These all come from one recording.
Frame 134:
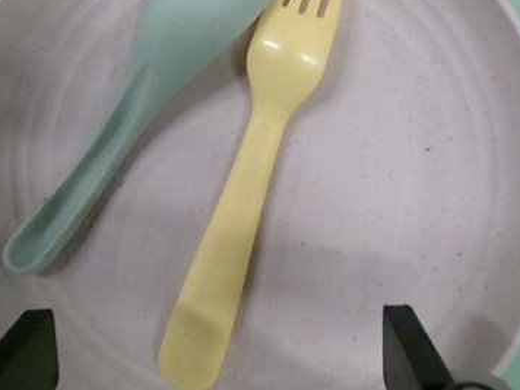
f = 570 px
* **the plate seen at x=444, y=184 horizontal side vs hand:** right
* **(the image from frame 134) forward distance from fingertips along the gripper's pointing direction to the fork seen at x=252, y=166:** 0.033 meters
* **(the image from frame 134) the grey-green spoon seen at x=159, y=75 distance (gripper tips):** 0.077 meters
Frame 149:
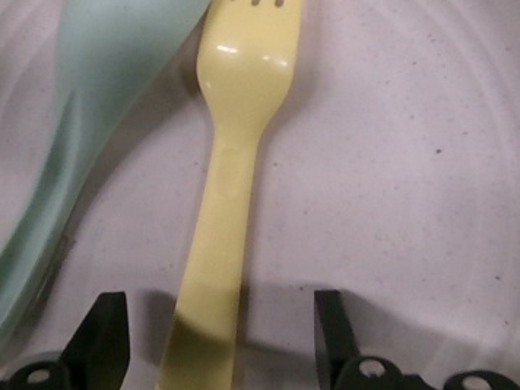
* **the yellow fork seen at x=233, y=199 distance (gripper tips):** 0.037 meters
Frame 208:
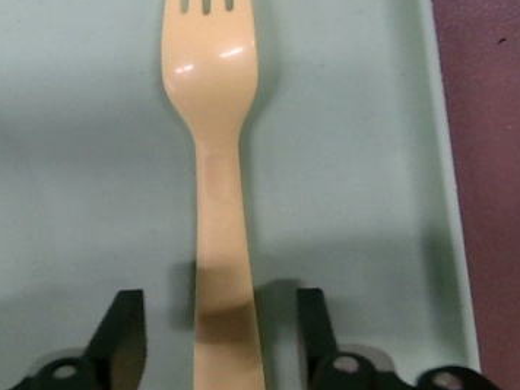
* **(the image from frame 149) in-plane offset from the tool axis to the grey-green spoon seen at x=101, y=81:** 0.029 meters left / 0.070 meters up
